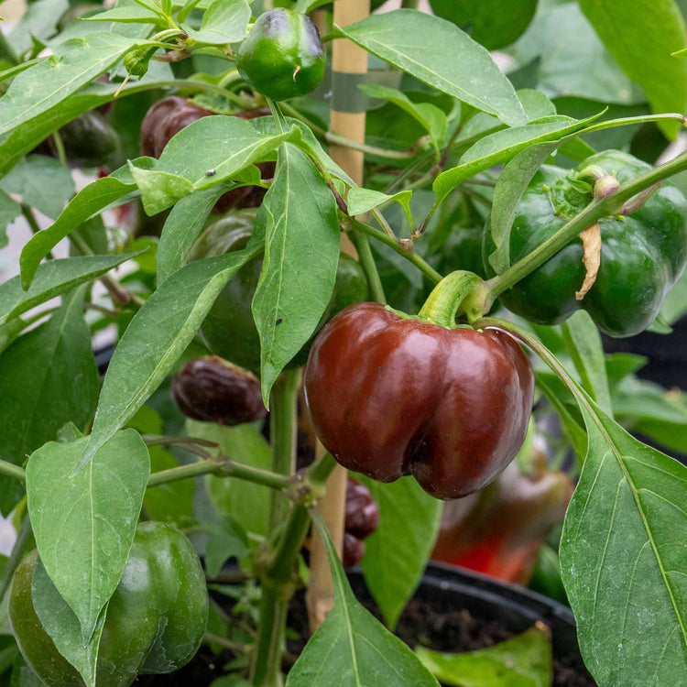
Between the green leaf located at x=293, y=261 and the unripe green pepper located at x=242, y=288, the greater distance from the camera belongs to the unripe green pepper.
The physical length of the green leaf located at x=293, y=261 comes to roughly 90 millimeters.
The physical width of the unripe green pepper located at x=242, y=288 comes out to 80 millimeters.
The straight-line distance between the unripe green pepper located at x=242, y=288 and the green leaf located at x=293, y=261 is 105 millimeters.
